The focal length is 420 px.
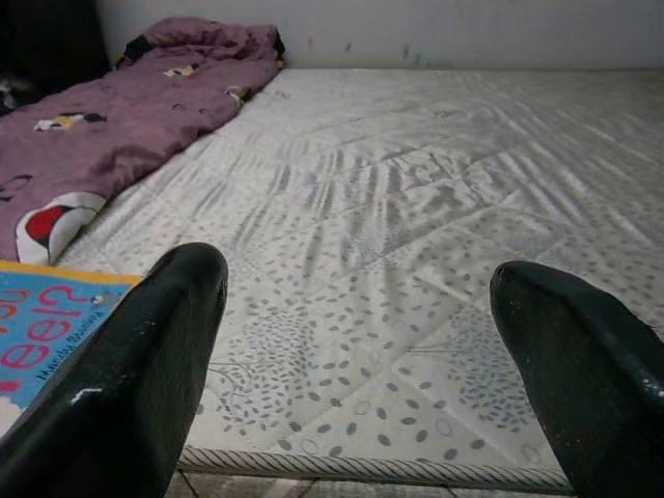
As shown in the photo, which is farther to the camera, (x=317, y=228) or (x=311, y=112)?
(x=311, y=112)

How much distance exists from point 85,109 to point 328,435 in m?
0.843

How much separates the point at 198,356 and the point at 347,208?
0.423 m

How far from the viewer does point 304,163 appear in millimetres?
627

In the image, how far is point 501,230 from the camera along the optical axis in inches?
17.66

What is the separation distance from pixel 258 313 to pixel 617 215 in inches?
16.56

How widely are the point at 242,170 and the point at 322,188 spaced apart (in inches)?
5.22

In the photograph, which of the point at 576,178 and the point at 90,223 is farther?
the point at 576,178

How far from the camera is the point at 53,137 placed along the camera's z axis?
2.212 feet

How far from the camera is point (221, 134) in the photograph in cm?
75.4

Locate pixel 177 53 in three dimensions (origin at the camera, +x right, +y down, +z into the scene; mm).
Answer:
(-467, -587, 1253)

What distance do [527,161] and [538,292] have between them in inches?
24.42

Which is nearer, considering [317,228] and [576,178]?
[317,228]

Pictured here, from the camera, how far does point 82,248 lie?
1.416ft

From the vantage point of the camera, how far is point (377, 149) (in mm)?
676

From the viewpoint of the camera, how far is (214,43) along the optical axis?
4.135 ft

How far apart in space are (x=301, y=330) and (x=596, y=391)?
0.884ft

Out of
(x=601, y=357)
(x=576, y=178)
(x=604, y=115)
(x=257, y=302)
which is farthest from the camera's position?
(x=604, y=115)

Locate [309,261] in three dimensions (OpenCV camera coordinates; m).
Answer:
(-0.024, 0.012, 0.401)

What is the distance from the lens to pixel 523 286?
3.49 inches

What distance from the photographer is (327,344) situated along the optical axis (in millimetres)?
308

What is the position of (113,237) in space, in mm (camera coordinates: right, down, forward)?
(-236, -14, 450)

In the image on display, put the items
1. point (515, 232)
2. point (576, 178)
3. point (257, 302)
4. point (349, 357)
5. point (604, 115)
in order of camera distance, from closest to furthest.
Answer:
point (349, 357)
point (257, 302)
point (515, 232)
point (576, 178)
point (604, 115)
